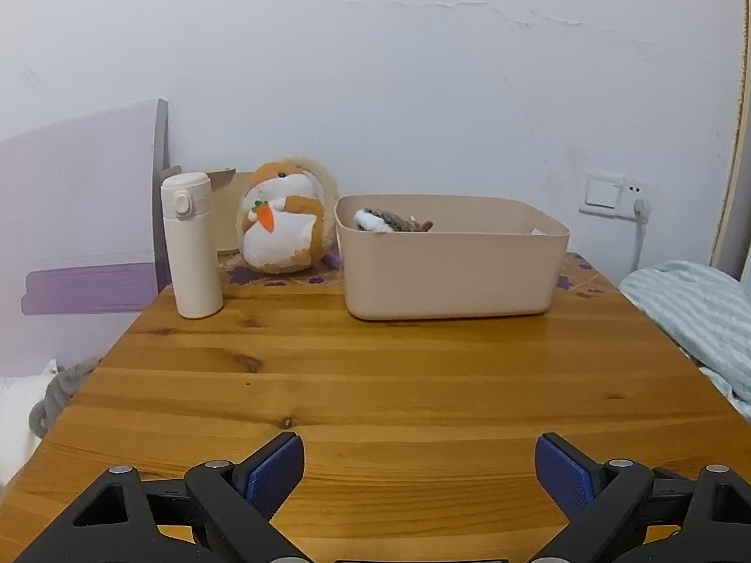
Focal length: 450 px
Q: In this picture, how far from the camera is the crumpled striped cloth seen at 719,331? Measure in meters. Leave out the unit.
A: 0.581
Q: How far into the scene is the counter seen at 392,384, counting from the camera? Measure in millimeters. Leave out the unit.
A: 438
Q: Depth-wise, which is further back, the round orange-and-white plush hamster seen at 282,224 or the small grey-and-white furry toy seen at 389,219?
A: round orange-and-white plush hamster
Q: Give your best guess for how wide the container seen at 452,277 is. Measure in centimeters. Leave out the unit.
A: 27.6
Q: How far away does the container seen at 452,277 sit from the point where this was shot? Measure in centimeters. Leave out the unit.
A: 51.8
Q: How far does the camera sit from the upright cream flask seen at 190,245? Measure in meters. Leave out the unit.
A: 0.480
